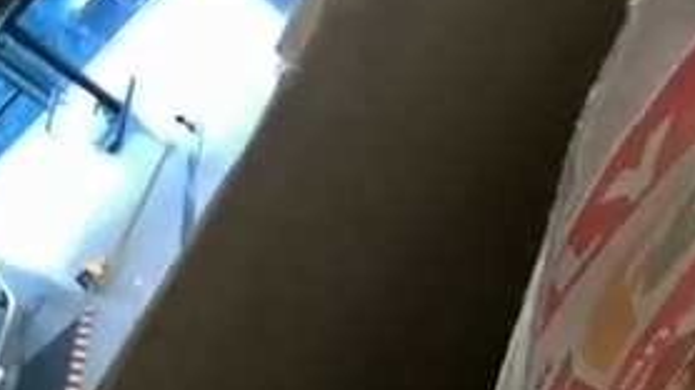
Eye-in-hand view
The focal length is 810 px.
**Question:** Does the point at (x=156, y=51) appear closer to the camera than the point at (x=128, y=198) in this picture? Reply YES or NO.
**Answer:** NO

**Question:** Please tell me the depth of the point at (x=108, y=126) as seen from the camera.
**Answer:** 4.55 m

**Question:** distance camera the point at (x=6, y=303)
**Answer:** 3.97 m

